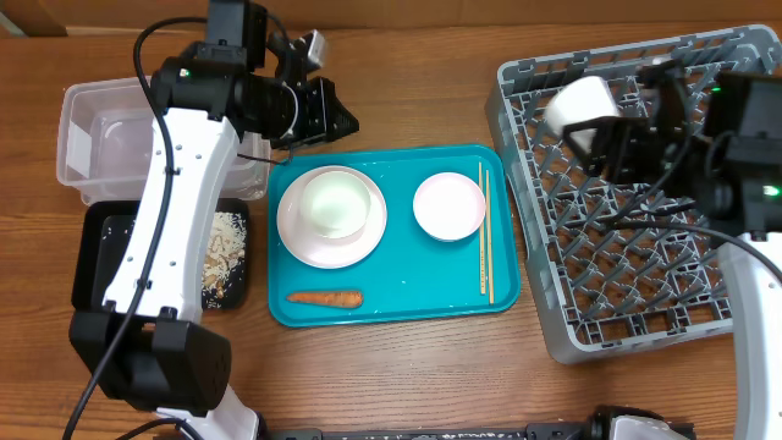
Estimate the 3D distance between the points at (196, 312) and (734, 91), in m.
0.501
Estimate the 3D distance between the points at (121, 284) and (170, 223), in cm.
5.9
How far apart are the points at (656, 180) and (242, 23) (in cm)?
44.7
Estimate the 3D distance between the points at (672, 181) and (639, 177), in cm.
4.1
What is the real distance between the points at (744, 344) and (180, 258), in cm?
44.8
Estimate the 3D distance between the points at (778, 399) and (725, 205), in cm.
15.1
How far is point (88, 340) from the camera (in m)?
0.417
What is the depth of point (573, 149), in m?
0.647
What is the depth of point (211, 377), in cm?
47.1
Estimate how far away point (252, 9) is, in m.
0.566
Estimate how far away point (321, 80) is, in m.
0.624
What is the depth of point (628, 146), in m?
0.580
